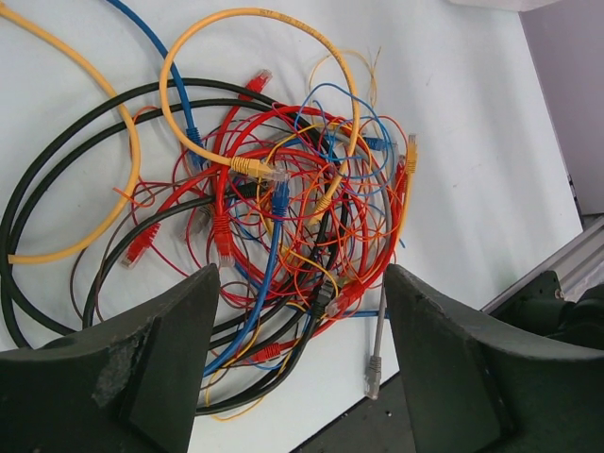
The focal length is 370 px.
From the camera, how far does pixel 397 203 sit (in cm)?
41.8

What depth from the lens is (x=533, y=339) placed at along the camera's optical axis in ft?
0.25

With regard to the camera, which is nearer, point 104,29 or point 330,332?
point 104,29

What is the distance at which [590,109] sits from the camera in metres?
0.61

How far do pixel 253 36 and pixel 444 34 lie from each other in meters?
0.28

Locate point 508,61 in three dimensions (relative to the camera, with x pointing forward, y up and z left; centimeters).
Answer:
(55.6, 25.5, -30.9)

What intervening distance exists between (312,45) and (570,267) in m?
0.53

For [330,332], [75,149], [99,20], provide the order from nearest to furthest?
[75,149]
[99,20]
[330,332]

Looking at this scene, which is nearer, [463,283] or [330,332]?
[330,332]

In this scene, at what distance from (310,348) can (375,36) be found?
1.189 feet

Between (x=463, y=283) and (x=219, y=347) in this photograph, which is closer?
(x=219, y=347)

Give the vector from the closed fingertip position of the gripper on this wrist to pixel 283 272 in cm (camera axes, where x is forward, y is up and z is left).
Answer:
(19.8, -2.3, 1.9)

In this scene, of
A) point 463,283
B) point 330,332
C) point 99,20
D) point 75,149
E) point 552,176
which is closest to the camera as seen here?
point 75,149

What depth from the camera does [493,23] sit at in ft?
1.79

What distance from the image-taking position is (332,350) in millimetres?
372

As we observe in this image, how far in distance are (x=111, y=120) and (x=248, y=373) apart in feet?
0.80

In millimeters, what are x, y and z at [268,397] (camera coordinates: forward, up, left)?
(337, -155, 34)

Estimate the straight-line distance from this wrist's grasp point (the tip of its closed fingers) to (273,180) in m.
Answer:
0.18

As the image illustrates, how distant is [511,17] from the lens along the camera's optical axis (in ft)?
1.87

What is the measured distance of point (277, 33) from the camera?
37.4 cm

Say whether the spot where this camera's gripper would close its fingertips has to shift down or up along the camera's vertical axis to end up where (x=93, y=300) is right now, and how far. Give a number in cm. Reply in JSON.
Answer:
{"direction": "down", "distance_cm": 3.3}

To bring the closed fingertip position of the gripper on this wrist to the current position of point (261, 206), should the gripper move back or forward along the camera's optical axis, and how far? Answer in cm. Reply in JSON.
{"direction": "forward", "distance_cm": 17.6}

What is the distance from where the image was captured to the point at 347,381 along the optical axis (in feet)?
1.24

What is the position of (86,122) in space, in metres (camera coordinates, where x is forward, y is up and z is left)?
(0.275, 0.081, 0.165)

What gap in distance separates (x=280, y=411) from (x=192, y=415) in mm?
253

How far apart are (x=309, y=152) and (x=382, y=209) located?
11.3 cm

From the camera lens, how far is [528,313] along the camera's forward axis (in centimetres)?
47.7
